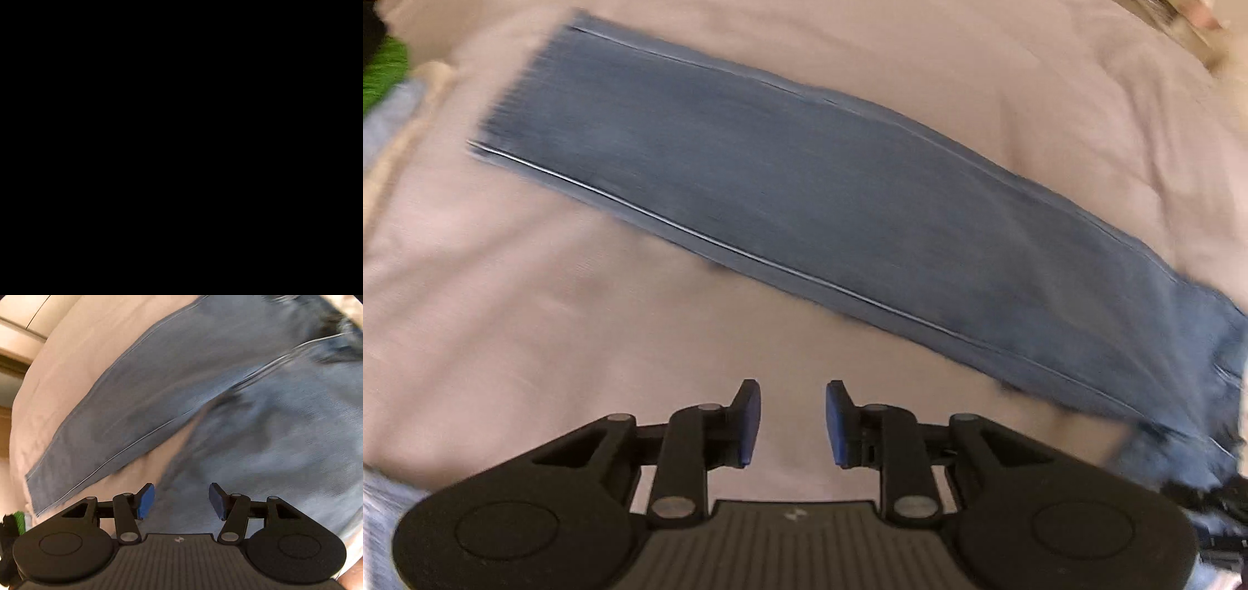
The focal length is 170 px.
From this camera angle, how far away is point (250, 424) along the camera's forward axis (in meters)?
0.177

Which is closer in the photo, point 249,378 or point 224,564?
point 224,564

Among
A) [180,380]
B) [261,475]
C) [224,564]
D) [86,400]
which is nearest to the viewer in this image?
[224,564]

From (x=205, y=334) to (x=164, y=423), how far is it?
16.6cm

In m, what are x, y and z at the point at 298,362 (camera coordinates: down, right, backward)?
(-0.102, 0.143, -0.149)

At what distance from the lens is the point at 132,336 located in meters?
0.311

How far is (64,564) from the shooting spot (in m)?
0.035

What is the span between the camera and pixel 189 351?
24.4 cm

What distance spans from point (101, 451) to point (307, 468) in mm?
325

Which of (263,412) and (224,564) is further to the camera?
(263,412)

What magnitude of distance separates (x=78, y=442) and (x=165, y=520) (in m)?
0.272

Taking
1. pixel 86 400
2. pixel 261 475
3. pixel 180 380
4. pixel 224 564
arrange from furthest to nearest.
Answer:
pixel 86 400, pixel 180 380, pixel 261 475, pixel 224 564

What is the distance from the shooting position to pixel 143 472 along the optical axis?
25.6 centimetres

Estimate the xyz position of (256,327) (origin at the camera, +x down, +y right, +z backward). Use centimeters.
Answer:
(-18.8, 11.9, -19.8)

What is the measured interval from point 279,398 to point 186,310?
0.820 ft

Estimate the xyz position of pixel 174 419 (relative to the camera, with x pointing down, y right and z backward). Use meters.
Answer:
(-0.037, -0.008, -0.219)

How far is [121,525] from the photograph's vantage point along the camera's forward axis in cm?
6.3

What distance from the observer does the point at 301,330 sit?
16.3 centimetres

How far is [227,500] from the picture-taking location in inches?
3.76

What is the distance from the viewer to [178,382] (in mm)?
238

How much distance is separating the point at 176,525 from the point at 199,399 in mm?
158

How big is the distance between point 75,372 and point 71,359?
0.279 ft

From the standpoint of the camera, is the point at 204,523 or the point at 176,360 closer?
the point at 204,523
